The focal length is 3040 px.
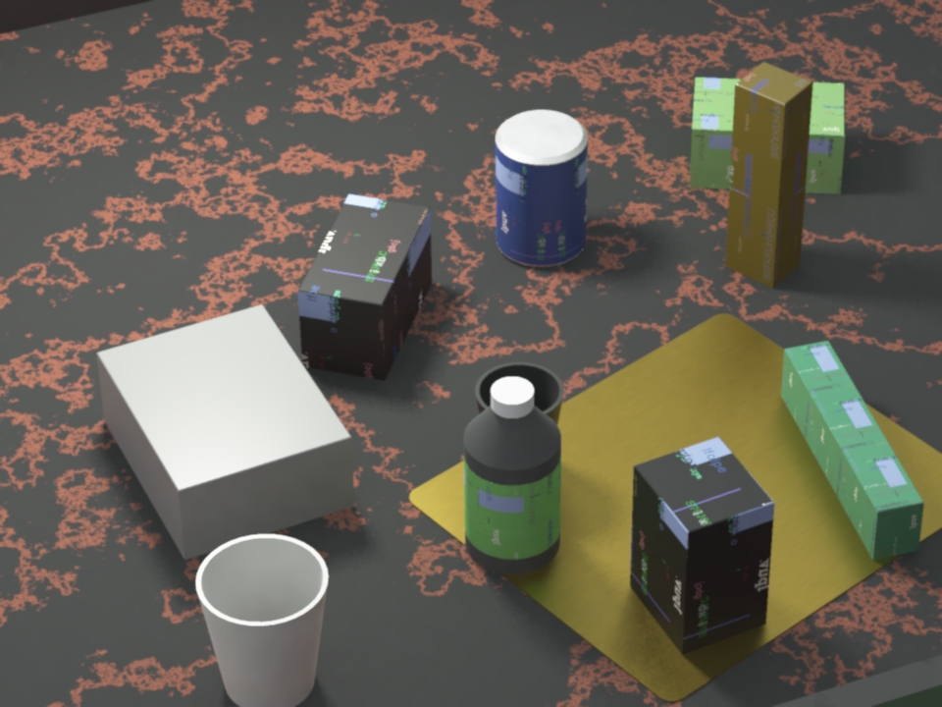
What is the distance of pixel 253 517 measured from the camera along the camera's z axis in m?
2.223

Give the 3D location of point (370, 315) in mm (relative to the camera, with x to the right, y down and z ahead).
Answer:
(-77, -29, 2335)

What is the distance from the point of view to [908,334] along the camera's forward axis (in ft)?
7.914

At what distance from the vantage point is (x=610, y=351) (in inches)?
94.49

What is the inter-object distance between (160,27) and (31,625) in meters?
0.773

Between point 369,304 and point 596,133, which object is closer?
point 369,304

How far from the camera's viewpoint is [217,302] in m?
2.453

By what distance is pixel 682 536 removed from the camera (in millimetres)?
2073

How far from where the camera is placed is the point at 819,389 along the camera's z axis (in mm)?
2284

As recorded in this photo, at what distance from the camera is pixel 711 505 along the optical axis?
2.083 meters

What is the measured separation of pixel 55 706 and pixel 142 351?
314 millimetres

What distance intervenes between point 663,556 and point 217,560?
309 millimetres

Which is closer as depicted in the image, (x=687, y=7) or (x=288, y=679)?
(x=288, y=679)

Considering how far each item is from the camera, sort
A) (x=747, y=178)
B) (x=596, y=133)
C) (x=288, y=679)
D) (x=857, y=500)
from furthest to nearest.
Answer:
(x=596, y=133)
(x=747, y=178)
(x=857, y=500)
(x=288, y=679)

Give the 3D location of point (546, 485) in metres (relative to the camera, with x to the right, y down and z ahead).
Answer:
(0.053, 0.094, 2.159)

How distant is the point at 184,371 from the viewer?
2.278 m

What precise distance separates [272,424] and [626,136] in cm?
54.0
